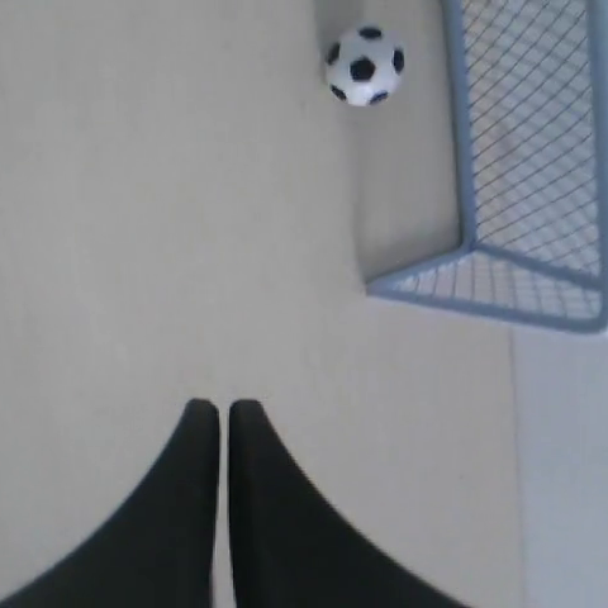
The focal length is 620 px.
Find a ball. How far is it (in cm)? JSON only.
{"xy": [365, 62], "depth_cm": 30.2}
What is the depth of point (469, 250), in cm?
35.8
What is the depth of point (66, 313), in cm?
23.9
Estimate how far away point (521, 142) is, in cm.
35.5
